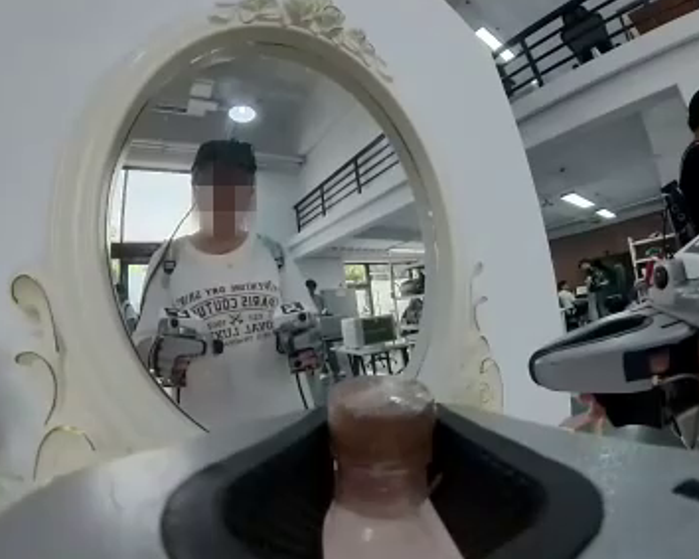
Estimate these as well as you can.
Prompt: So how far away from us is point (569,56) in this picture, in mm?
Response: 2153 mm

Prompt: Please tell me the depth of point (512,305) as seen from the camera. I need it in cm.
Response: 59.6 cm

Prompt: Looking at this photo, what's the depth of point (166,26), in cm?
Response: 26.7 cm

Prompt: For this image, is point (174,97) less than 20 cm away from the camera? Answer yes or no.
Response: no

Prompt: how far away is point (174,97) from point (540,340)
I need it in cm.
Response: 87.6 cm

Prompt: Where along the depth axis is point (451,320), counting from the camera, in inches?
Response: 17.8 in

